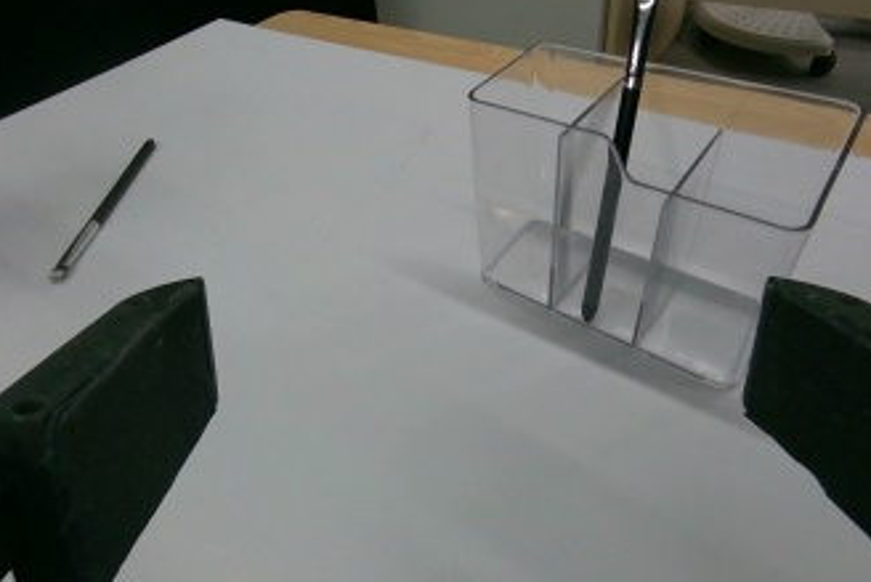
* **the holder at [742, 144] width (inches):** 4.9
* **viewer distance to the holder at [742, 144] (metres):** 0.227
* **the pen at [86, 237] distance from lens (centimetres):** 35.3
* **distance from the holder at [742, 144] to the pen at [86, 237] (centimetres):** 35.8
